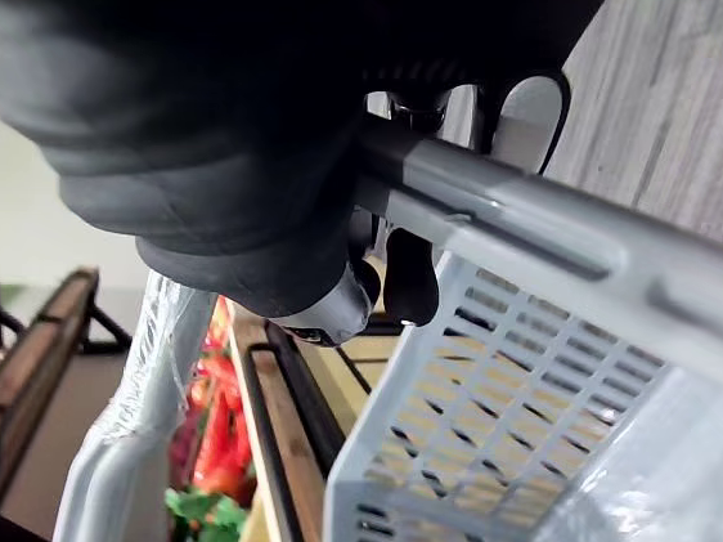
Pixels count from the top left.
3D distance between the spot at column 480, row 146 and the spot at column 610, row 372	23.5 cm
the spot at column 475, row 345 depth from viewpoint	25.6 cm
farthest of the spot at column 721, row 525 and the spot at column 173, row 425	the spot at column 721, row 525
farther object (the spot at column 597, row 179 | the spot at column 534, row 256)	the spot at column 597, row 179
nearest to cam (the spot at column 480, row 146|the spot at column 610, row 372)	the spot at column 480, row 146
